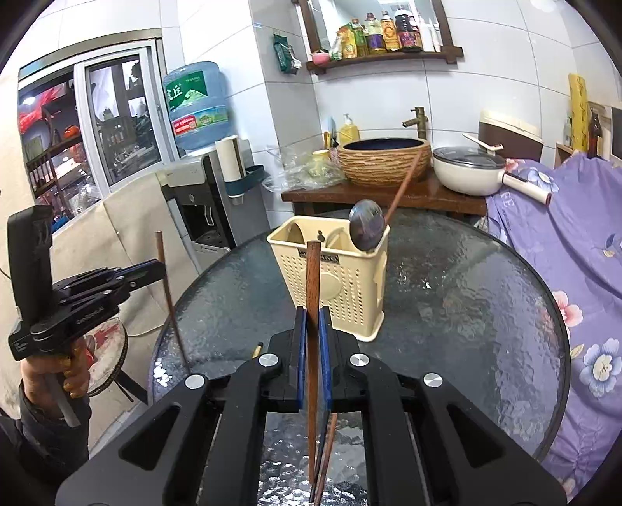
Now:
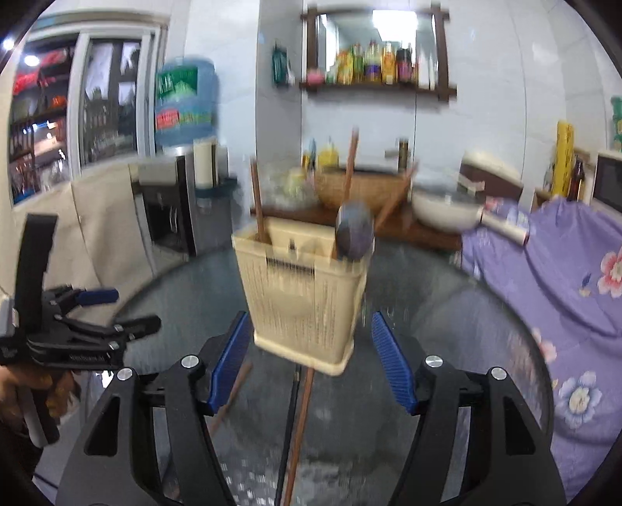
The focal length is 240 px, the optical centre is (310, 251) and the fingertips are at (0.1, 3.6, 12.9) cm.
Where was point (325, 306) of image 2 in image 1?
[352, 286]
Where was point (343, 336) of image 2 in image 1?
[371, 310]
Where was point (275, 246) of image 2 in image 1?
[306, 235]
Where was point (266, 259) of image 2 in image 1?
[299, 250]
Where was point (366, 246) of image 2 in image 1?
[379, 232]
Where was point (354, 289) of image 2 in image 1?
[375, 268]
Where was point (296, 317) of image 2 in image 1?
[329, 297]
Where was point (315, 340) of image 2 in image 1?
[348, 316]
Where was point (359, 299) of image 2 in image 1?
[383, 275]
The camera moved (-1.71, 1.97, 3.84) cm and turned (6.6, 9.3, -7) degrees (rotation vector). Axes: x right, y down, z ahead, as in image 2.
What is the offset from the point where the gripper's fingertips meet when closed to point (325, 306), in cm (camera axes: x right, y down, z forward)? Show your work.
Match in image 1: (352, 286)
Lens distortion: small
Without the rotation = (352, 286) rotated by (-6.6, -9.3, 7) degrees = (307, 317)
Disparity in x = 307 − 325 = -18 px
Pixels from centre = 307 − 310 = -3 px
Depth = (focal length × move right − pixels from centre × move ahead) ÷ disparity = (240 × (-1.71) − (-3) × 3.84) ÷ (-18) = (-410.4 − (-11.52)) ÷ (-18) = -398.88 ÷ (-18) = 22.2 cm
Right of the camera = (x − centre x) × depth ÷ focal length = (325 − 310) × 22.2 ÷ 240 = 1.4 cm
Down from the camera = (y − centre y) × depth ÷ focal length = (306 − 251) × 22.2 ÷ 240 = 5.1 cm
From the fingertips = (right, down, depth) − fingertips = (1.4, 5.1, 22.2) − (0.1, 3.6, 12.9) = (1.3, 1.5, 9.3) cm
Is that point where the fingertips would close? no
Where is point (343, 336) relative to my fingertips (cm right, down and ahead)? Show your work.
Match in image 1: (371, 310)
Lens distortion: too large to triangulate
Estimated depth ≈ 23.8 cm
Right of the camera ≈ 3.4 cm
Down from the camera ≈ 8.9 cm
From the fingertips = (right, down, depth) − fingertips = (3.4, 8.9, 23.8) − (0.1, 3.6, 12.9) = (3.3, 5.3, 10.9) cm
Is that point where the fingertips would close? no
